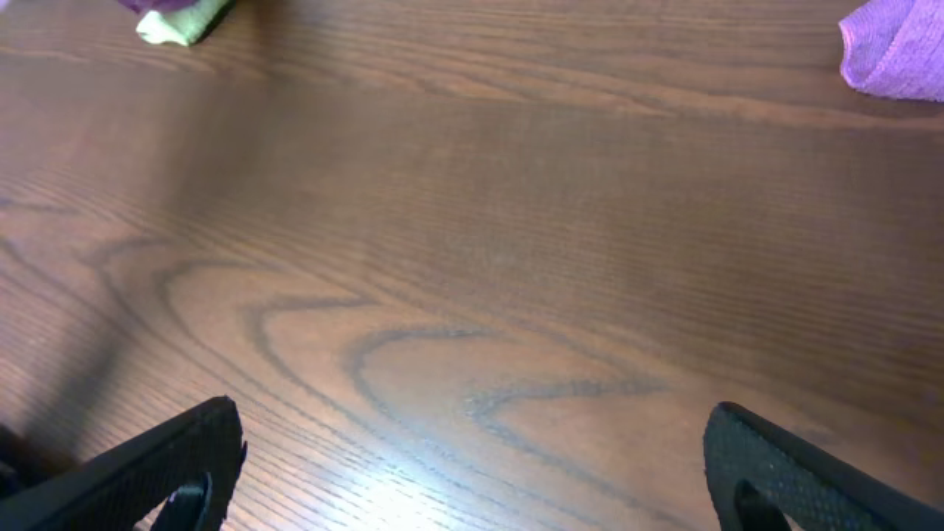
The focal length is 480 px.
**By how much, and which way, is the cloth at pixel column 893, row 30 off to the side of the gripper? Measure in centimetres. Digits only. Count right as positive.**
24.1

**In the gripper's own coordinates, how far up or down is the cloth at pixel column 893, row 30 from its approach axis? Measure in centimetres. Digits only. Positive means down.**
-8.0

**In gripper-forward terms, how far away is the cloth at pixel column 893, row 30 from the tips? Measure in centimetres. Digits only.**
23.1

